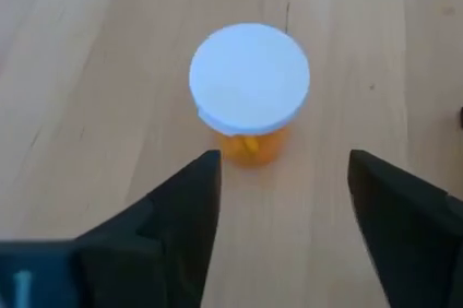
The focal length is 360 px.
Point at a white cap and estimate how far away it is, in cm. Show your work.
Pixel: (249, 67)
Edges: (189, 79), (309, 79)
Size in the image = 309 - 189 = 120 px
Real size ≈ 4.5 cm
Distance from the camera = focal length * real size / size in the image = 360 * 4.5 / 120 = 13.5 cm
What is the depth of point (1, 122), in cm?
19.3
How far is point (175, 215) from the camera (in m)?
0.066
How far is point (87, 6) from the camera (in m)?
0.227
